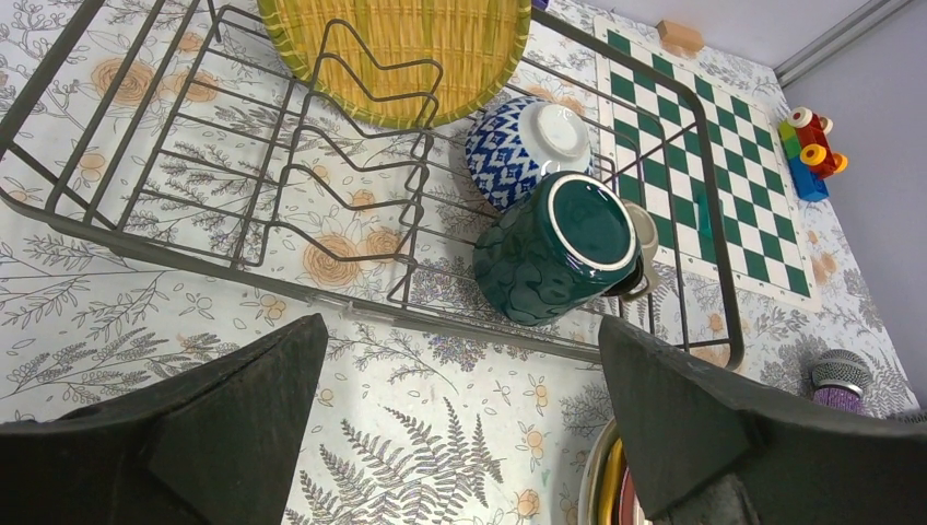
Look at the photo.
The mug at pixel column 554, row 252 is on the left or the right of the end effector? right
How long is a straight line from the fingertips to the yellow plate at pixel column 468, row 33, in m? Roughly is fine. 0.26 m
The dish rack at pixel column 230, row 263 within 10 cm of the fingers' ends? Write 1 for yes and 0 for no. 0
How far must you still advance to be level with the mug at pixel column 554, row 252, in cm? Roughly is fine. 11 cm
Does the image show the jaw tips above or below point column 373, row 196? below
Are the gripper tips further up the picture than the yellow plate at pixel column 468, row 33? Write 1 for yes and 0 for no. 0
